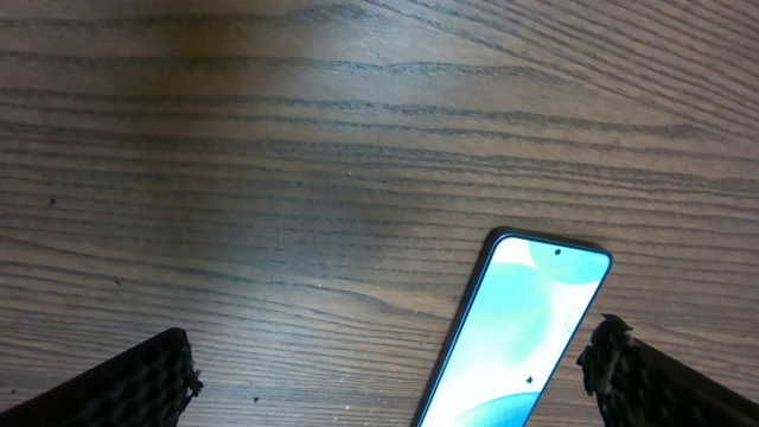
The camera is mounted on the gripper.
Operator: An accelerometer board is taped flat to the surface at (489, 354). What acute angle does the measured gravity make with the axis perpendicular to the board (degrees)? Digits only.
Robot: 2
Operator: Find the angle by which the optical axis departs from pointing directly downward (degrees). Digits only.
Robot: 26
